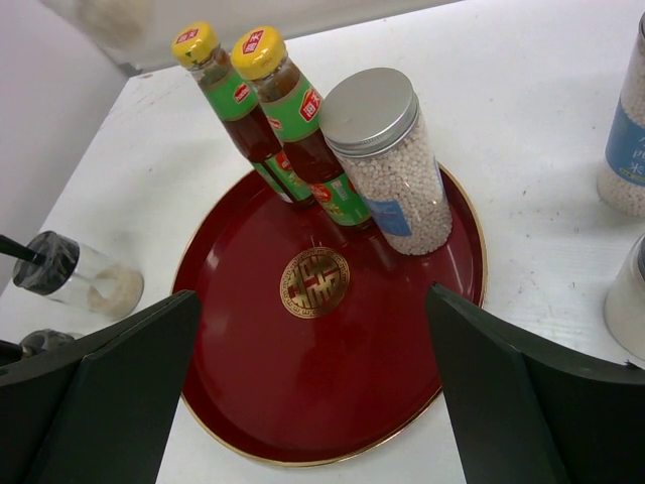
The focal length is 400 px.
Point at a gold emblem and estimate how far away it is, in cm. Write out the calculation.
Position in the image: (315, 281)
Endpoints: (314, 247), (314, 317)
Span in pixels = 317 - 247 = 70 px
Real span ≈ 6.8 cm
Depth = focal length * real span / span in pixels = 400 * 6.8 / 70 = 38.9 cm
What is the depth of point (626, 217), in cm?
28.5
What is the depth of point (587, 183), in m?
0.31
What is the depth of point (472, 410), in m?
0.10
